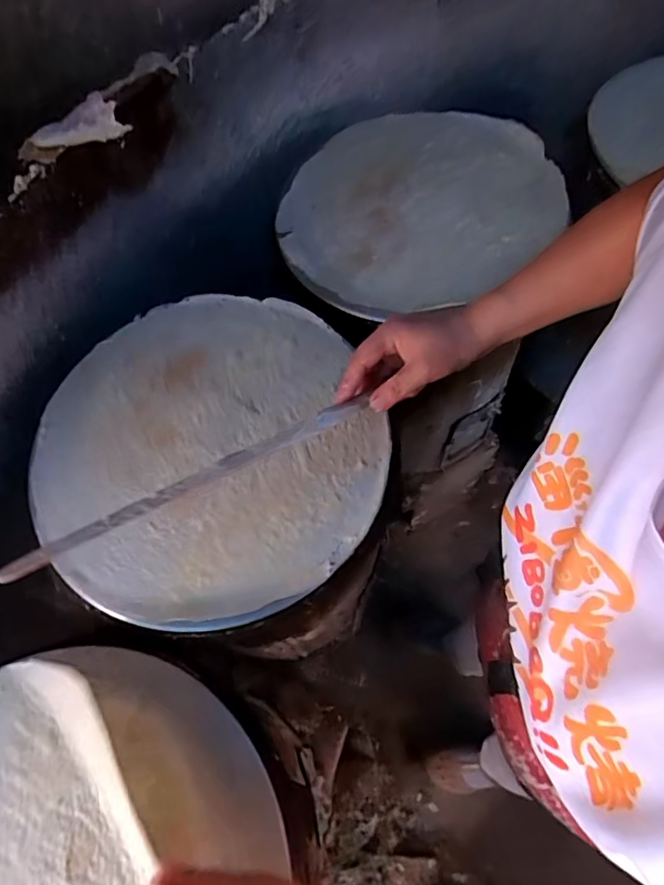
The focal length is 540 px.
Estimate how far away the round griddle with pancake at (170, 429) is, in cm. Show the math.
Edges: (29, 463), (388, 463)
True span ≈ 37.7 cm
Span in pixels = 388 - 29 = 359 px
Depth = focal length · true span / span in pixels = 540 · 37.7 / 359 = 56.7 cm
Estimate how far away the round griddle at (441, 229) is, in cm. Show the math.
Edges: (275, 216), (570, 216)
True span ≈ 39.2 cm
Span in pixels = 570 - 275 = 295 px
Depth = focal length · true span / span in pixels = 540 · 39.2 / 295 = 71.8 cm
